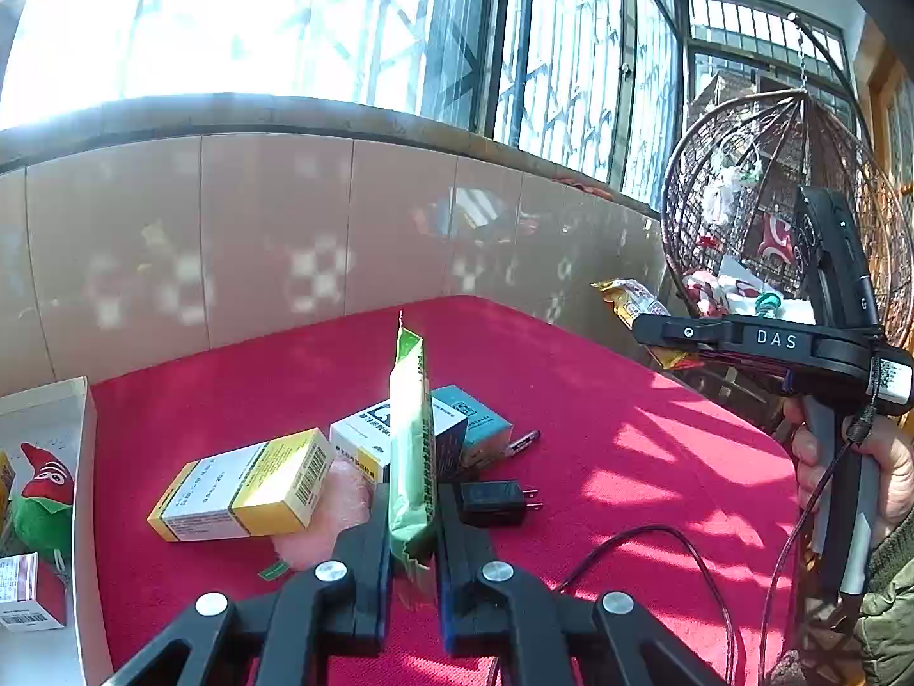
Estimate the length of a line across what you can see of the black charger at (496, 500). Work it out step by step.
Physical size ~ 3.0 cm
Endpoints: (496, 480), (497, 526)
Size in pixels = sqrt((497 - 496)**2 + (526 - 480)**2) = 46 px
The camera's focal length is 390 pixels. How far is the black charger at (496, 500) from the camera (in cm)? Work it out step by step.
Depth = focal length * physical size / size in pixels = 390 * 3.0 / 46 = 25.4 cm
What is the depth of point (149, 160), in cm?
27.8
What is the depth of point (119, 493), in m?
0.221
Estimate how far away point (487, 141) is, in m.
0.635
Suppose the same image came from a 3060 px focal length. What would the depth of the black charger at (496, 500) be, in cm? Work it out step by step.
Depth = focal length * physical size / size in pixels = 3060 * 3.0 / 46 = 199.6 cm
